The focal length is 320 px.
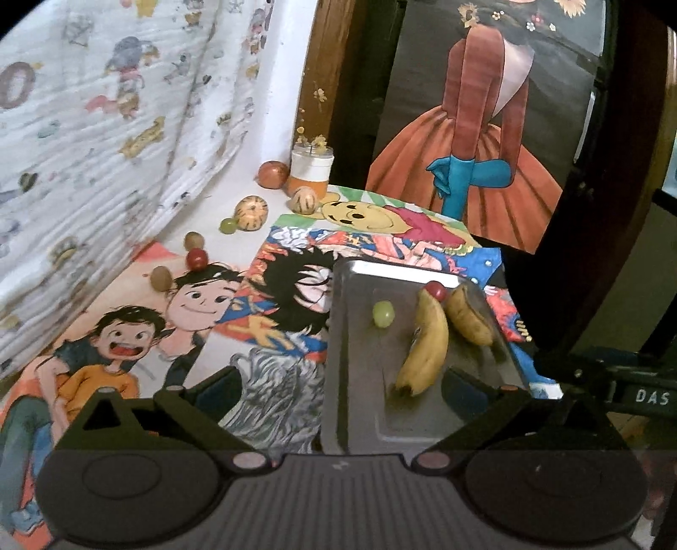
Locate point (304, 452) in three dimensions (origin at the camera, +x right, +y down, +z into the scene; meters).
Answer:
(-0.025, 0.111, 0.198)

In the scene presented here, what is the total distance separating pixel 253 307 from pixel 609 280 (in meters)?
0.89

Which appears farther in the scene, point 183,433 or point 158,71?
point 158,71

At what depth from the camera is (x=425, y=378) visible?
24.6cm

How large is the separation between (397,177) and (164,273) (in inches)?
28.40

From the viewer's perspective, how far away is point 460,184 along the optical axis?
2.696ft

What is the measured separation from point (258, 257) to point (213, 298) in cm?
10.1

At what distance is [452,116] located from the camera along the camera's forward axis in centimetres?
72.0

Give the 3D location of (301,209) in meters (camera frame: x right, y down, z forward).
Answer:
(-0.068, -0.146, 0.535)

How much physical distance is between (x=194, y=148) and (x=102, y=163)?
0.18 m

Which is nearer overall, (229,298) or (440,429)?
(440,429)

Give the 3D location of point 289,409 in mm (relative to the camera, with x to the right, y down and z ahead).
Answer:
(-39, 89, 226)

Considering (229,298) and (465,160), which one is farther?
(465,160)

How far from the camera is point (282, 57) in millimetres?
528

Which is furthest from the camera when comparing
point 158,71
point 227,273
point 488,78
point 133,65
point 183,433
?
point 488,78

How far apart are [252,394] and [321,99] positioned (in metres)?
0.42

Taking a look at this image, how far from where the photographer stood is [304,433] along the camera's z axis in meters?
0.21

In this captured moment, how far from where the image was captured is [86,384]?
7.35 inches

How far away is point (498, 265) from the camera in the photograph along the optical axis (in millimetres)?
460

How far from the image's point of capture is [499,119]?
2.268 ft

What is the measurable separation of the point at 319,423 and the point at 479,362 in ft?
0.61

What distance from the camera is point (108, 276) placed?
0.867 feet

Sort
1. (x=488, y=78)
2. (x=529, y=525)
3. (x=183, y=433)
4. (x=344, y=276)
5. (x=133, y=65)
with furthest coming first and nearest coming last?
1. (x=488, y=78)
2. (x=344, y=276)
3. (x=133, y=65)
4. (x=183, y=433)
5. (x=529, y=525)
